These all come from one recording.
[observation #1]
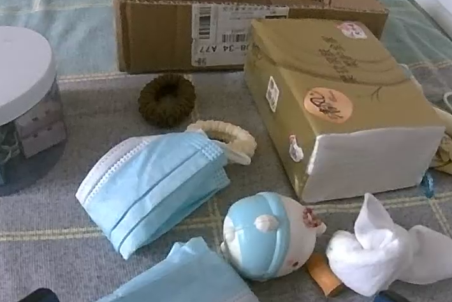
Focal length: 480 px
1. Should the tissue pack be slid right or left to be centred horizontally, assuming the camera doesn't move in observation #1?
left
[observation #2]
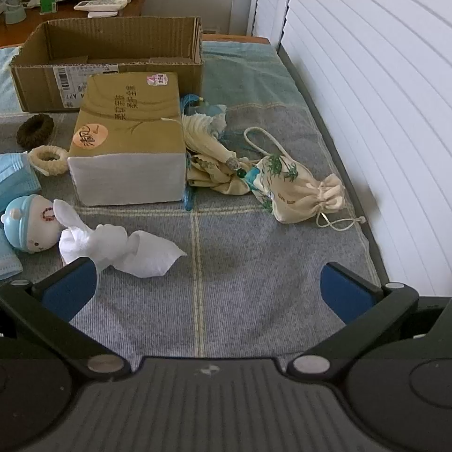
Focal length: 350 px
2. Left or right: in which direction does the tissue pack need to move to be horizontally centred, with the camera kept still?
right
